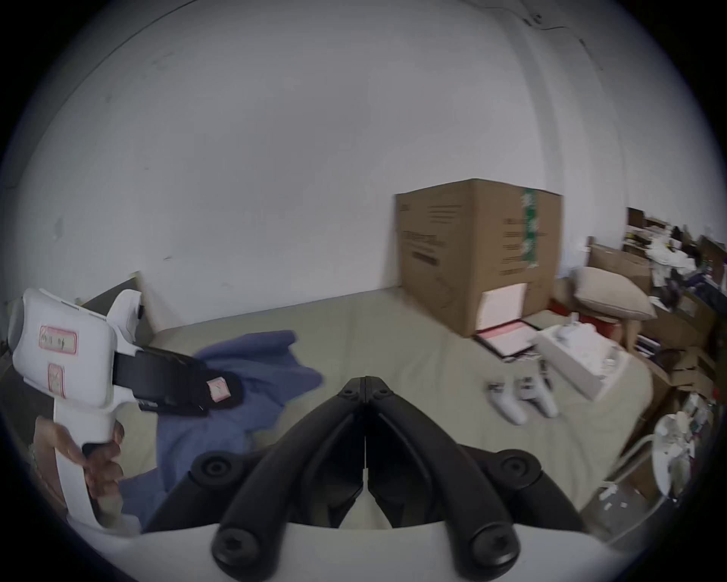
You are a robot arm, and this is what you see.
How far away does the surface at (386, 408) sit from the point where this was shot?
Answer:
In camera coordinates, the surface at (386, 408) has a depth of 78 millimetres.
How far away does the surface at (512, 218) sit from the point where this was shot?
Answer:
In camera coordinates, the surface at (512, 218) has a depth of 535 millimetres.
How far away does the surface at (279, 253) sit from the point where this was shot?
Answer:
In camera coordinates, the surface at (279, 253) has a depth of 985 millimetres.
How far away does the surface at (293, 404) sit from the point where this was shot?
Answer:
In camera coordinates, the surface at (293, 404) has a depth of 454 millimetres.
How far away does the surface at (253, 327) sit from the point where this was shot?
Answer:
In camera coordinates, the surface at (253, 327) has a depth of 874 millimetres.
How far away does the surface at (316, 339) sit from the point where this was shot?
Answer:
In camera coordinates, the surface at (316, 339) has a depth of 738 millimetres.
